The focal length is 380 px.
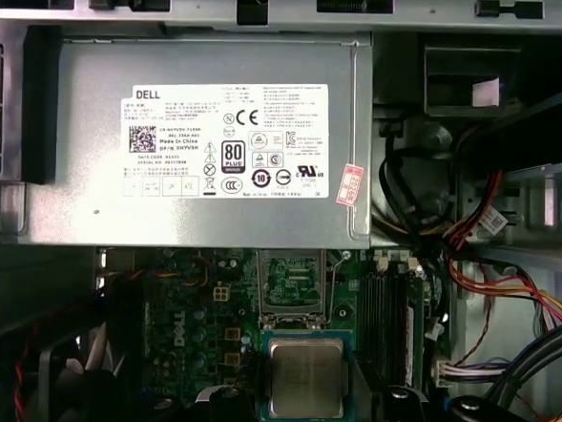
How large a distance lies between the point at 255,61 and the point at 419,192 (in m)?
0.194

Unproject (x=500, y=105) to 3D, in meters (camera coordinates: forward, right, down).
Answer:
(0.143, 0.084, -0.040)

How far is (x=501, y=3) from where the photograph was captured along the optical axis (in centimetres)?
13.2

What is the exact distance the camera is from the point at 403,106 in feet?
0.948

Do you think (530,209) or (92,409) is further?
(530,209)

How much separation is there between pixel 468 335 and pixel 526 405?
7.1 cm

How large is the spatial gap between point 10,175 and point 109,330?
110 mm

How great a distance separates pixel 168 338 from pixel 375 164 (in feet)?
0.672

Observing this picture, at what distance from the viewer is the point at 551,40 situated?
14.1 centimetres

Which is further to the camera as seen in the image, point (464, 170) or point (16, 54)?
point (464, 170)

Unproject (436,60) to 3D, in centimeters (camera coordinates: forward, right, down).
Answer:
(14.3, 5.9, -5.7)

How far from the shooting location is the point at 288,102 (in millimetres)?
141

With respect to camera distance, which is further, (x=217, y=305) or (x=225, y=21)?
(x=217, y=305)

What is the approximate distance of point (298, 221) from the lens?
14.1 centimetres

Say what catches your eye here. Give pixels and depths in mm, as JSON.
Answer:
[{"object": "grey power supply", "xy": [200, 137], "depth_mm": 141}, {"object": "green motherboard", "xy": [185, 308], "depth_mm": 281}, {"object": "open socket", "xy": [290, 282], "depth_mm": 281}, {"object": "cpu", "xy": [306, 376], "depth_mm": 151}]

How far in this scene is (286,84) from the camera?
0.465 ft

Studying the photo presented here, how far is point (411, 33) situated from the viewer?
0.454 ft

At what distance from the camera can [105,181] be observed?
14.1 centimetres
